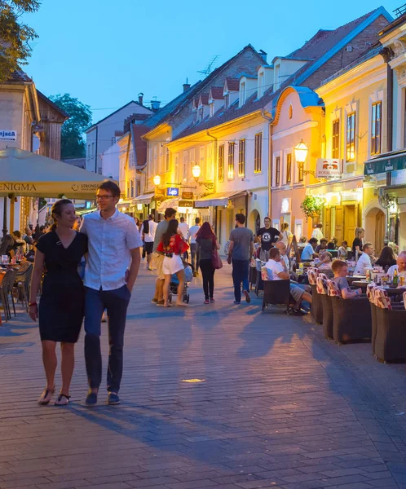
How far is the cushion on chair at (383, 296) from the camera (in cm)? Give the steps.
Opposite edges: (382, 288), (382, 308)
Actual size ≈ 22.6 cm
Size in pixels = 308 − 288 = 20 px
Focal length ≈ 850 px
Depth = focal length × actual size ÷ size in pixels = 850 × 22.6 ÷ 20 = 960.5 cm
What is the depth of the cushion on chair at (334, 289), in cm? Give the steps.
Opposite edges: (332, 280), (332, 296)
Actual size ≈ 21.4 cm
Size in pixels = 296 − 280 = 16 px
Depth = focal length × actual size ÷ size in pixels = 850 × 21.4 ÷ 16 = 1136.9 cm
